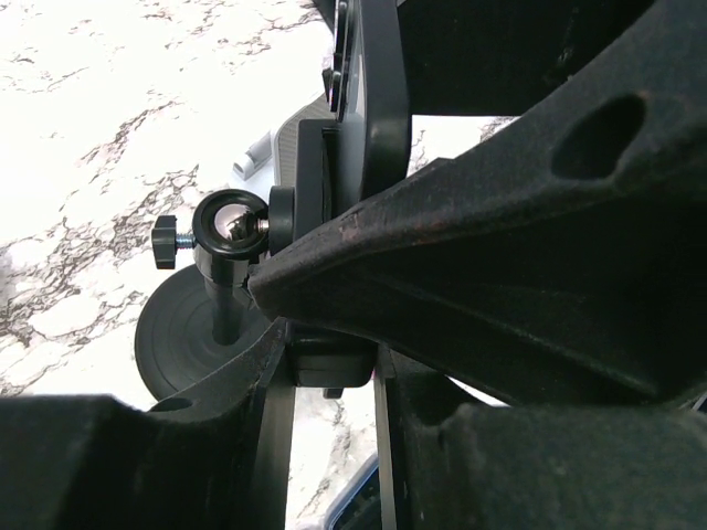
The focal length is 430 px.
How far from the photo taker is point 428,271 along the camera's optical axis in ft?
0.236

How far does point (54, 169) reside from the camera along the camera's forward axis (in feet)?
0.976

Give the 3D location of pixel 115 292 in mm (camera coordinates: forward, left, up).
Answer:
(292, 164, -15)

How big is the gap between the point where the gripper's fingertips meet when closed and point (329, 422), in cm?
18.9

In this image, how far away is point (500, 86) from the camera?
0.128m

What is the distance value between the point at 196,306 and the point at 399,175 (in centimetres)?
24.7

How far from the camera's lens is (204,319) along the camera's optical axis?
11.28 inches

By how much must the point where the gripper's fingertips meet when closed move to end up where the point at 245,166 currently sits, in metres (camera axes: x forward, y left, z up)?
(0.161, 0.073, 0.094)

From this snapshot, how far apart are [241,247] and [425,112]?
2.96 inches

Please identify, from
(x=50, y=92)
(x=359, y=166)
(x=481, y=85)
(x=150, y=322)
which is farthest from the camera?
(x=50, y=92)

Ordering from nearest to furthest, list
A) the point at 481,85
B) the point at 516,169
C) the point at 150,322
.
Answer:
the point at 516,169, the point at 481,85, the point at 150,322

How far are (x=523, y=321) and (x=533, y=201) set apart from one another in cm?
3.1

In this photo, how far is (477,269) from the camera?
6.9 cm

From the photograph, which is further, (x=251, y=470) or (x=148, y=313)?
(x=148, y=313)

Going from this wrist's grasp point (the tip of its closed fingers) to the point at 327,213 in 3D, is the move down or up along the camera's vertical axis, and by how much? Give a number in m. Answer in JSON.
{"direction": "up", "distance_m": 0.035}

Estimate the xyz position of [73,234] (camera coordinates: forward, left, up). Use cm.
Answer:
(29.2, 19.3, 2.4)

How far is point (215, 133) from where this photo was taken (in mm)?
337

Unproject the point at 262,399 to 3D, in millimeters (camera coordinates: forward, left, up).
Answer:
(78, 17, -23)

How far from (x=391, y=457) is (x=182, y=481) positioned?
0.118 feet

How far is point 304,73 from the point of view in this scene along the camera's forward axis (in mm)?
371

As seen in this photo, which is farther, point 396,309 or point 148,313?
point 148,313

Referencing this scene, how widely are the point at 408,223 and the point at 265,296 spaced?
4.5cm

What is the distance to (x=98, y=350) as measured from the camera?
281 mm

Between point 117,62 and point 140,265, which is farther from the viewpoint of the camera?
point 117,62

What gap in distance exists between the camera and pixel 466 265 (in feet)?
0.224

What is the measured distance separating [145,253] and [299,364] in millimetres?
233

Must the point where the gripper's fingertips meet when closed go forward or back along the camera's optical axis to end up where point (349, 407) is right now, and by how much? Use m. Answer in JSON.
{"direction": "forward", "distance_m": 0.171}
